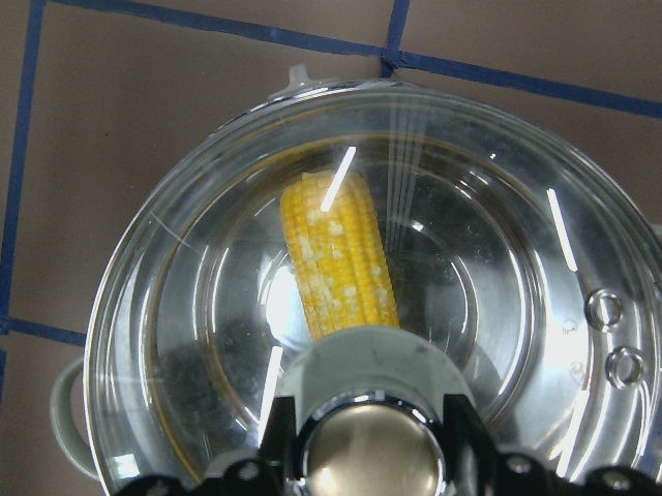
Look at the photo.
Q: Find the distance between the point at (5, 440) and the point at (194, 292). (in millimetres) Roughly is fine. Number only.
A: 257
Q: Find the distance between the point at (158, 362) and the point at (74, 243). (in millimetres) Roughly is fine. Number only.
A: 164
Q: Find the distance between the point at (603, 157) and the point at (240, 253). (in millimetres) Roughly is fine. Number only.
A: 244
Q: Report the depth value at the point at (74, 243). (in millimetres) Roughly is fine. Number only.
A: 350
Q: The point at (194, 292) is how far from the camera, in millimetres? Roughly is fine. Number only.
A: 253
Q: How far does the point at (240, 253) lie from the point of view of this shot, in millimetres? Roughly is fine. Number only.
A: 266
